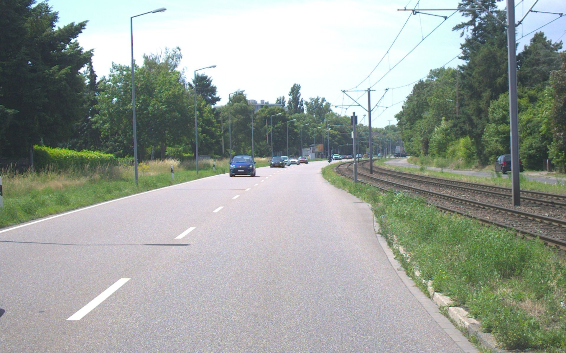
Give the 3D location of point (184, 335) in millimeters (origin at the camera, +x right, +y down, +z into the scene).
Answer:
(-844, 1411, 8794)

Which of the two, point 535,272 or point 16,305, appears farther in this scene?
point 16,305

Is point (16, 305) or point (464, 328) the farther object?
point (16, 305)

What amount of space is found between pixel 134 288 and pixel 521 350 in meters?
5.58

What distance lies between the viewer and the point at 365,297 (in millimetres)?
11076

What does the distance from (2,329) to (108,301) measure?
6.06ft

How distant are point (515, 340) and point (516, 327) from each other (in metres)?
0.39

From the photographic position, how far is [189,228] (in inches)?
849

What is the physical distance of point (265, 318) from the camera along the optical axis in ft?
31.7

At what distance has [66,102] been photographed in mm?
60110

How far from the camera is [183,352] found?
317 inches

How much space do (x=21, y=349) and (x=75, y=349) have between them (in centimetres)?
45

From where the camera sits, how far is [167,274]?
13.2 metres

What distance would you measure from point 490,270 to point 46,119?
169ft

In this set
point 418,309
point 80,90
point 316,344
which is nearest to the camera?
point 316,344

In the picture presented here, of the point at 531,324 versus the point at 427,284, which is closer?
the point at 531,324

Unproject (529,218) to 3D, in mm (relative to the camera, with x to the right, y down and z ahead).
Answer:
(6226, 1142, 25316)

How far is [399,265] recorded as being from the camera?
14189 millimetres

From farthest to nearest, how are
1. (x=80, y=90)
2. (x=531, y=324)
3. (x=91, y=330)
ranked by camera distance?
(x=80, y=90), (x=91, y=330), (x=531, y=324)

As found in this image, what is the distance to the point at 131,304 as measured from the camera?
10.5 metres

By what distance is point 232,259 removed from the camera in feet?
49.4

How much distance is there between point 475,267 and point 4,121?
46.2 meters

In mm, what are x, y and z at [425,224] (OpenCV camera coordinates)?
(2667, 938, 18618)
